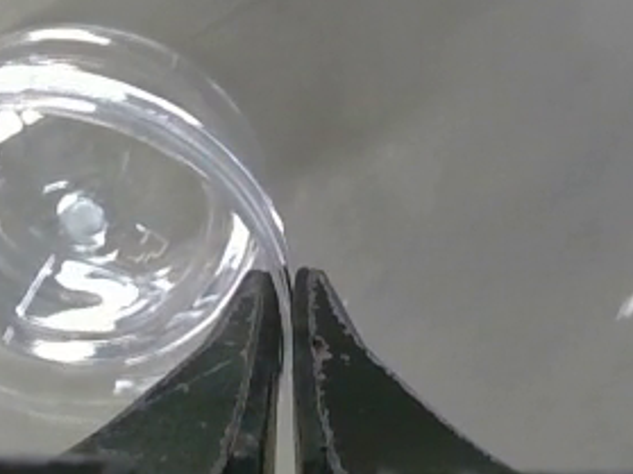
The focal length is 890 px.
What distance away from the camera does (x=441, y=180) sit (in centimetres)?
19.9

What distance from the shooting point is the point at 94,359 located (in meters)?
0.208

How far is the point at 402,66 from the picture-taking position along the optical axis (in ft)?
0.615

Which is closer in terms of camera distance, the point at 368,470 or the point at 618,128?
the point at 368,470

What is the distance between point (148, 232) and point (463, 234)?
2.81 inches

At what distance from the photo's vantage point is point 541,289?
0.213m

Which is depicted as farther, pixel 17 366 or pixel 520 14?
pixel 17 366

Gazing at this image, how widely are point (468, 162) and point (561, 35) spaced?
0.111 ft

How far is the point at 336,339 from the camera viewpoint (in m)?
0.112

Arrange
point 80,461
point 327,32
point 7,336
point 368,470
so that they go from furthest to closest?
point 7,336 → point 327,32 → point 368,470 → point 80,461

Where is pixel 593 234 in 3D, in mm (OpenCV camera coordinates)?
(64, -1, 208)

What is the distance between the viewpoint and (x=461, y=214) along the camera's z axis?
0.203 metres

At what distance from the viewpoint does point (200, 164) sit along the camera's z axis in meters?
0.186

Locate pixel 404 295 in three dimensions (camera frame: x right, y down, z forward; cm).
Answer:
(2.1, 1.4, 21.1)

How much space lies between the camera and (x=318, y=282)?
13.7cm

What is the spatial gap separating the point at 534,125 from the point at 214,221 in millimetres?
73

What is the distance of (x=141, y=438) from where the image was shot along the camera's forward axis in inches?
3.19

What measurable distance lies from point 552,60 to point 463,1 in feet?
0.078

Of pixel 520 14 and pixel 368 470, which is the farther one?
pixel 520 14

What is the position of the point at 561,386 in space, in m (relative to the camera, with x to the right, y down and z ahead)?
(0.061, 0.037, 0.225)

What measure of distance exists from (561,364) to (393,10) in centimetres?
9.8

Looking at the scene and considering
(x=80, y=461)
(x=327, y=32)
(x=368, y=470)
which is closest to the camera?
(x=80, y=461)

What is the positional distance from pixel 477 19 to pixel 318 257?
0.209 feet
